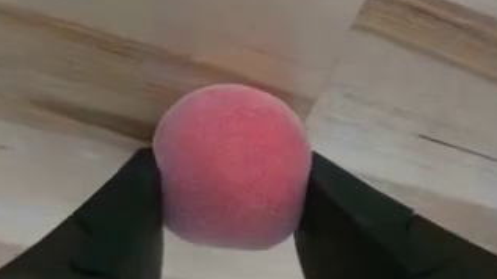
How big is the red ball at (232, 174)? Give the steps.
Physical size: about 2.9 cm
Endpoints: (232, 85), (232, 246)
Apparent size = 246 - 85 = 161 px
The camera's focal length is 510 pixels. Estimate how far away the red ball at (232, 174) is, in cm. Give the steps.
Depth = focal length * physical size / apparent size = 510 * 2.9 / 161 = 9.2 cm
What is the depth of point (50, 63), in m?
0.103
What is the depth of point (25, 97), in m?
0.106
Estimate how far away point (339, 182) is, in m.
0.088
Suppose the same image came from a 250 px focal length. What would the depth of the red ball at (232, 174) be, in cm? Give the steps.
Depth = focal length * physical size / apparent size = 250 * 2.9 / 161 = 4.5 cm
